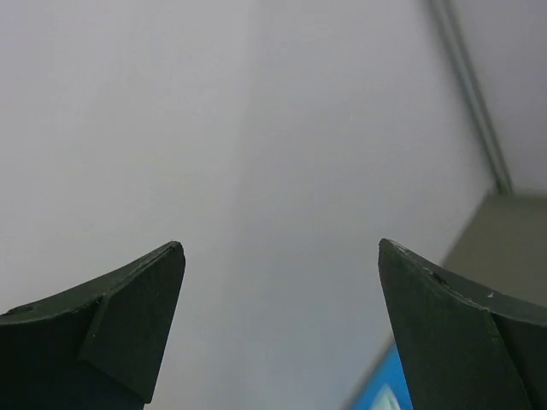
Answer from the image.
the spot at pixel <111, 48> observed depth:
35.3 cm
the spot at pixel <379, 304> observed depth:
62.1 cm
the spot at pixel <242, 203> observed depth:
46.1 cm
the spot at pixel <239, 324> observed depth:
47.7 cm
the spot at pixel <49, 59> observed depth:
32.5 cm
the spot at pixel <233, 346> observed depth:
47.4 cm
